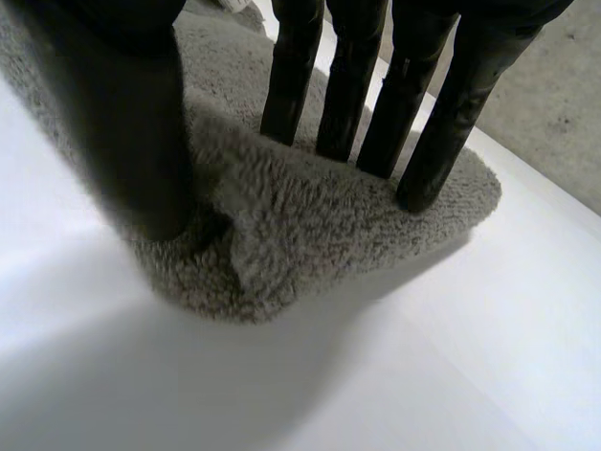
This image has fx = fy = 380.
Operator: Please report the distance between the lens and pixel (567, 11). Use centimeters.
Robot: around 52.6 cm
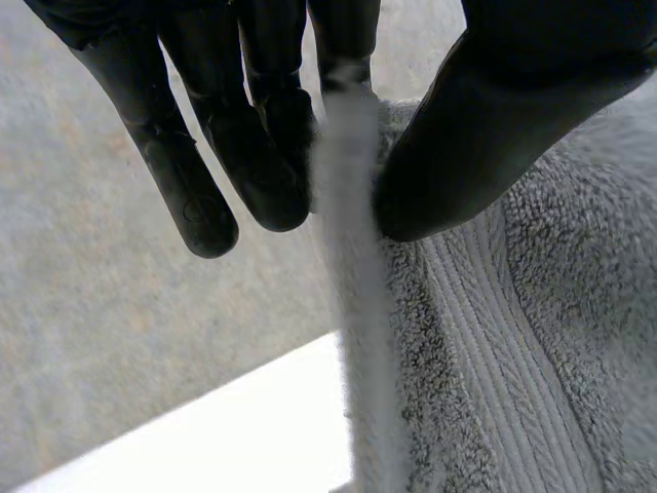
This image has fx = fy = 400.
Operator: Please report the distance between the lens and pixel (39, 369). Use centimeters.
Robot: around 54.5 cm
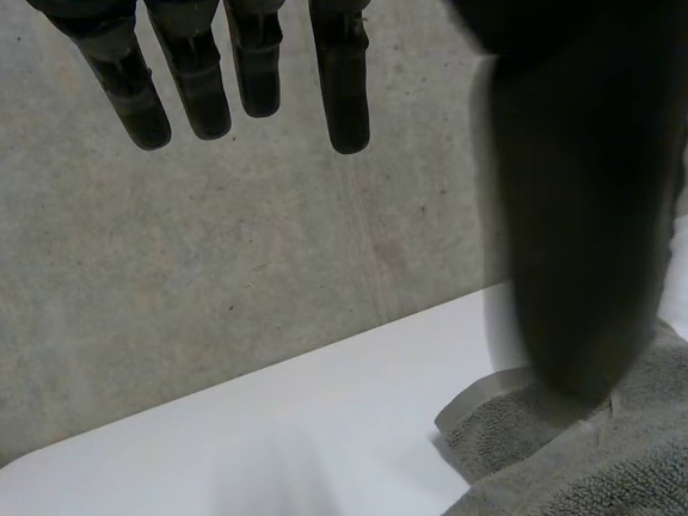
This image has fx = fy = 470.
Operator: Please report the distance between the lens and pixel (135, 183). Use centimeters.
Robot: around 59.4 cm
